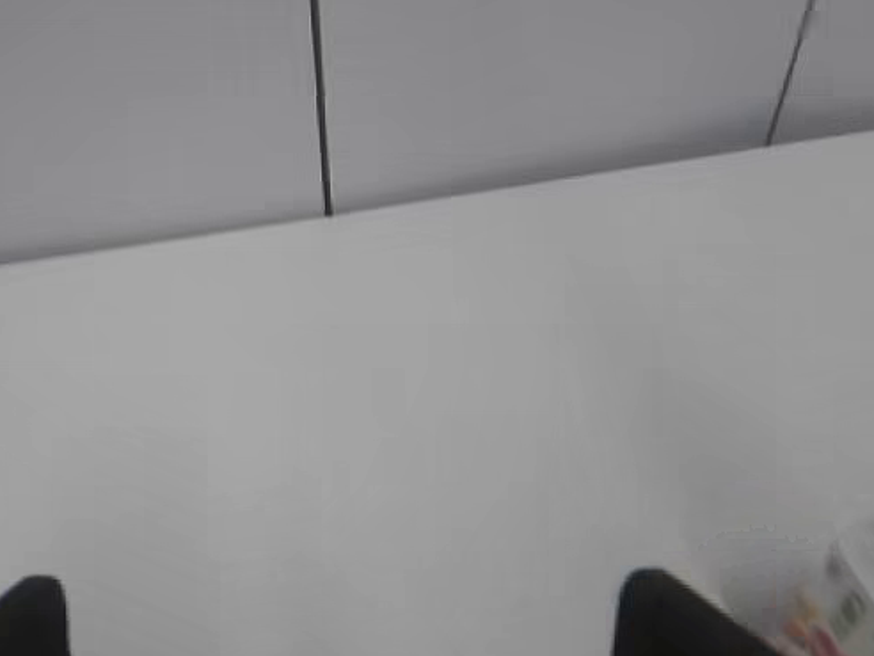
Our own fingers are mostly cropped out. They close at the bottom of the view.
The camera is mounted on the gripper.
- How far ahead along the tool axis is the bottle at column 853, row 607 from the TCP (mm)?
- About 190 millimetres, forward only.
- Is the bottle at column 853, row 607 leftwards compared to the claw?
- no
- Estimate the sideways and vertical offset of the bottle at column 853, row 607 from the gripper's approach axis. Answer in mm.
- The gripper should go 203 millimetres to the right and 129 millimetres down.
